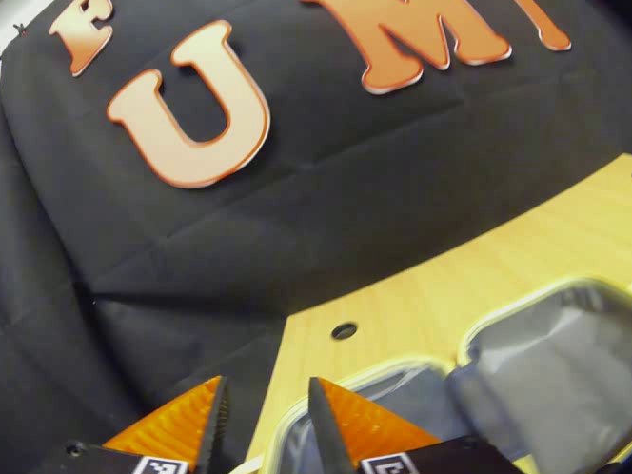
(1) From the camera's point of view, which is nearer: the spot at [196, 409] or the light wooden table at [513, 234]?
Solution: spot at [196, 409]
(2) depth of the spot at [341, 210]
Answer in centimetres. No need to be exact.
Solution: 59
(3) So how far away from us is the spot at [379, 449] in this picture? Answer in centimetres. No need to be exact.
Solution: 8
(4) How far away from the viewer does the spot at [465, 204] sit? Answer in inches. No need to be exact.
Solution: 23
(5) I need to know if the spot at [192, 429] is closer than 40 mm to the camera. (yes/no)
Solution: No
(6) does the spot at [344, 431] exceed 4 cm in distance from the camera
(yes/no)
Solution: Yes
